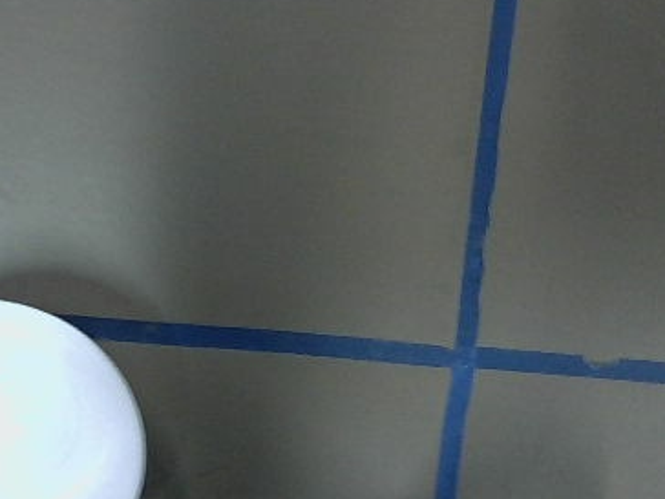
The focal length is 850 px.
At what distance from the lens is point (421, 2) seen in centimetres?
36.2

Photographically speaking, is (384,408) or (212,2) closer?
(212,2)

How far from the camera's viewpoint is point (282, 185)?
36.3cm

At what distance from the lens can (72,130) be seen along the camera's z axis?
0.349 meters

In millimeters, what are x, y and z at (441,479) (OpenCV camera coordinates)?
(49, 104, 389)

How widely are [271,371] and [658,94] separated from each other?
0.677 ft

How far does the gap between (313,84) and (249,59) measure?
2.9 centimetres

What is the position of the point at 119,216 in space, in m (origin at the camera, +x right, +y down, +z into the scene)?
(-0.091, -0.014, 0.355)

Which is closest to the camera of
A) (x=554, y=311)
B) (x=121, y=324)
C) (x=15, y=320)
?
(x=15, y=320)

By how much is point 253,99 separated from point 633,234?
0.581ft

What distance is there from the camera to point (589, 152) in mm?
380

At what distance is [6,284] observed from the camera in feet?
1.157

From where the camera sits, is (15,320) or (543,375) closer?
(15,320)

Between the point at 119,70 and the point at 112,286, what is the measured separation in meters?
0.092

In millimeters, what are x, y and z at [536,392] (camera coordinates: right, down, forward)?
(91, 64, 390)

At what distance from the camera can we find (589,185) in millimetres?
381

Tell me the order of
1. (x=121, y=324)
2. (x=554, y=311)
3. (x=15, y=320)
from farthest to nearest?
(x=554, y=311) → (x=121, y=324) → (x=15, y=320)

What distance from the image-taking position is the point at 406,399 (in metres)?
0.382

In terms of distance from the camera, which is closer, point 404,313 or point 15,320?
point 15,320

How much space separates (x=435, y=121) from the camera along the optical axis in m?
0.369

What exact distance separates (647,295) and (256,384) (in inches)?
7.01

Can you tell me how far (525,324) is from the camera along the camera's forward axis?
38.5 cm

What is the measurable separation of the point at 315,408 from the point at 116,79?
0.547 feet
